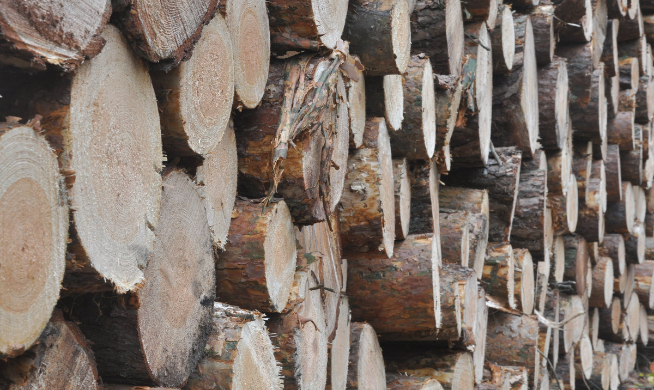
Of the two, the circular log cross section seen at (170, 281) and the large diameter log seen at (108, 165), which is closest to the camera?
The large diameter log
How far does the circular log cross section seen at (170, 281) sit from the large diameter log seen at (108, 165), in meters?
0.269 m
